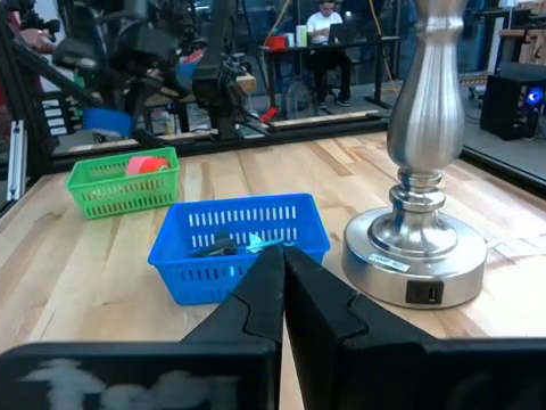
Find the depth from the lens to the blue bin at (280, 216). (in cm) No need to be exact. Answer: approximately 41 centimetres
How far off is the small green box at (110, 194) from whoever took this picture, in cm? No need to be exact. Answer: approximately 51 centimetres
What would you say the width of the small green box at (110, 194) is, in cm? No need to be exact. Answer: approximately 14 centimetres
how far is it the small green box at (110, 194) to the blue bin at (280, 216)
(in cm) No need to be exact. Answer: approximately 25 centimetres
